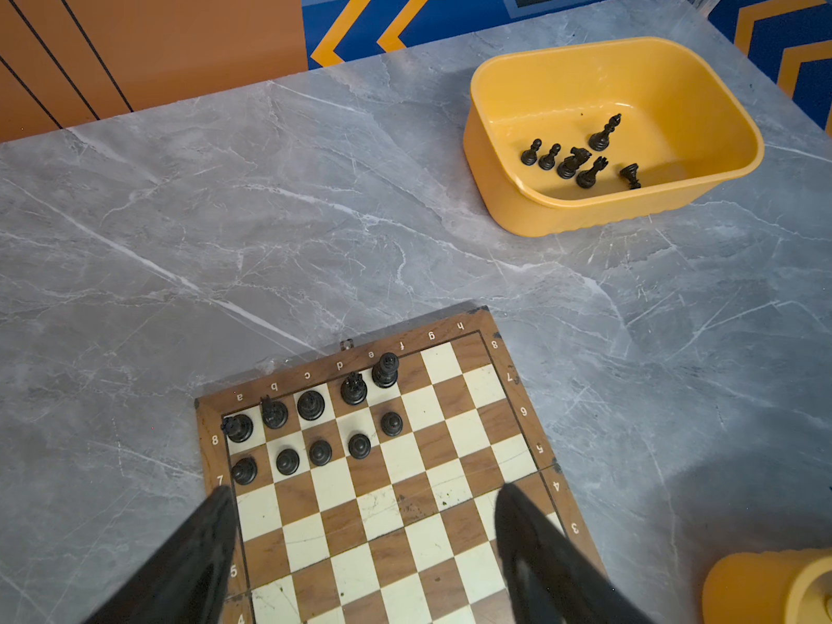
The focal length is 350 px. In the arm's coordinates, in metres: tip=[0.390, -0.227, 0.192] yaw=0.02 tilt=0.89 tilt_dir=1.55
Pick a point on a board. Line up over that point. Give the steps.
Board: pixel (420, 513)
Spot straight below the gripper: (351, 486)
Offset right in the image ≈ 0.047 m
Offset up in the image ≈ -0.016 m
Image right, in the arm's axes = (cos(yaw), sin(yaw)) = (cos(0.02), sin(0.02)) = (1.000, 0.020)
Image up, in the arm's axes = (-sin(yaw), cos(yaw)) = (-0.020, 1.000)
Move = offset right * image right + offset up * image up = 0.047 * (1.000, 0.020) + (-0.016) * (-0.020, 1.000) = (0.047, -0.015) m
Goal = tip + move = (0.390, -0.227) + (0.047, -0.015) = (0.437, -0.242) m
Length of the move = sqrt(0.047^2 + (-0.015)^2) = 0.049 m
Lined up already (within 0.02 m)? 0.049 >= 0.02, so no
